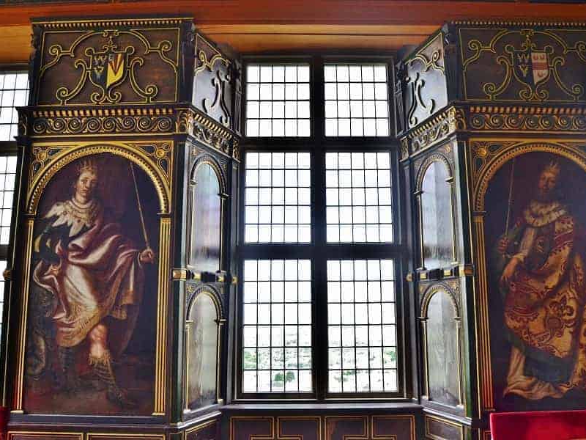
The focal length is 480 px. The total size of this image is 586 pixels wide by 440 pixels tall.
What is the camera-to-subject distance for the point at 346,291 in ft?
18.2

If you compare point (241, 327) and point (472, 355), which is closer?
point (472, 355)

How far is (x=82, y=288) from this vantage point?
4.66 m

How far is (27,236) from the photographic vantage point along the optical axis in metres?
4.78

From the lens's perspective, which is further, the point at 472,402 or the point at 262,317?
the point at 262,317

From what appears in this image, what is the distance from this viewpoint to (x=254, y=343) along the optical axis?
5473 mm

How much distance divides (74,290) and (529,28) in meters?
5.27

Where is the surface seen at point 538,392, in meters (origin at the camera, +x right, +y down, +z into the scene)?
(2.27, 1.60, 4.43)

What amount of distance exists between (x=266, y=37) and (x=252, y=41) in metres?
0.19

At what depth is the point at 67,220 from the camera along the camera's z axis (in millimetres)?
4781

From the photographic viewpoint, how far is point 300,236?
5.66 meters

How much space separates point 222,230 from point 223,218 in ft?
0.46

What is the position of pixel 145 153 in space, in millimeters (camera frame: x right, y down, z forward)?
(-1449, -651, 4791)

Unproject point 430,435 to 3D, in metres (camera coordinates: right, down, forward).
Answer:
(1.40, 2.20, 4.91)

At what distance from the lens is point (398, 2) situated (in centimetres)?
523

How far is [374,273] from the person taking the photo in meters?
5.57

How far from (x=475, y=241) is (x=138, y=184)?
10.9 feet

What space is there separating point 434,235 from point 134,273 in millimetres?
3044

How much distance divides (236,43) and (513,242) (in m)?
3.75

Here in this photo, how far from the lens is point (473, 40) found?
492 centimetres

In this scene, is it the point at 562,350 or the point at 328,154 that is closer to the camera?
the point at 562,350
